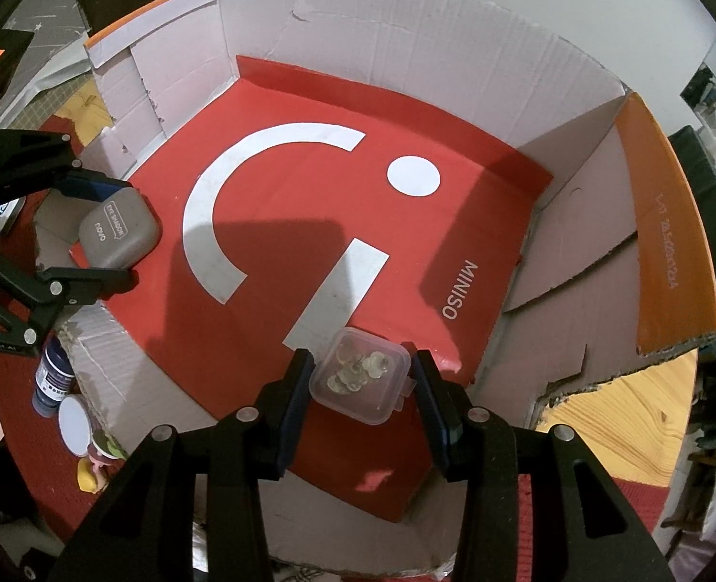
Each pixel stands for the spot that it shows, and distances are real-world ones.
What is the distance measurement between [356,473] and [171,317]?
114 mm

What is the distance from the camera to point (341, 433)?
4.51 inches

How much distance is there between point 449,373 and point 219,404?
0.105m

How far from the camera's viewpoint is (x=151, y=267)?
129mm

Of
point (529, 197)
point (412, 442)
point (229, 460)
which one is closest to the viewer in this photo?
point (229, 460)

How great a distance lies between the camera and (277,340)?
126 millimetres

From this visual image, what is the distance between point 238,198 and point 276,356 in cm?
8.5

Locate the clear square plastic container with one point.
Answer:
(361, 380)

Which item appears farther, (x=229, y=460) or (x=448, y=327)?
(x=448, y=327)

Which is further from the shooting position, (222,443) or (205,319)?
(205,319)

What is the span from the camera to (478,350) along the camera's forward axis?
12.8 centimetres

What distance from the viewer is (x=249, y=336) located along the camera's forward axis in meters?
0.126

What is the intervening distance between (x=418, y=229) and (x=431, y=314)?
4.4 centimetres

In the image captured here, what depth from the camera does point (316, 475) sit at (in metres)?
0.107

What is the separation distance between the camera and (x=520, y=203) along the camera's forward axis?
15.2 centimetres

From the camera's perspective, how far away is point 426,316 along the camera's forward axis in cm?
13.2

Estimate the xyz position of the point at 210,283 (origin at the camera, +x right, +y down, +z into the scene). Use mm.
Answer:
(-70, -3, 128)

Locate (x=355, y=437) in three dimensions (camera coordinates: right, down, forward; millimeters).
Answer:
(-1, 63, 114)
